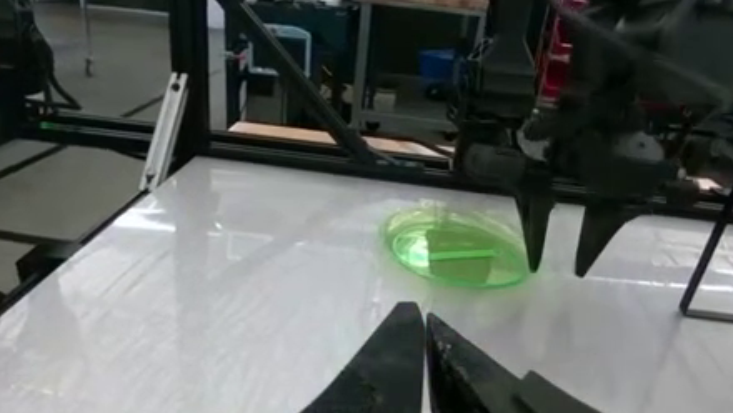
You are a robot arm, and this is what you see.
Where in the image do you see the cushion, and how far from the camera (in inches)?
not in this picture

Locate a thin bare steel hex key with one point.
not in this picture

what depth is the spot at x=187, y=215 at
about 20.3 inches

Where in the image can you see the green plate?
x=455, y=243

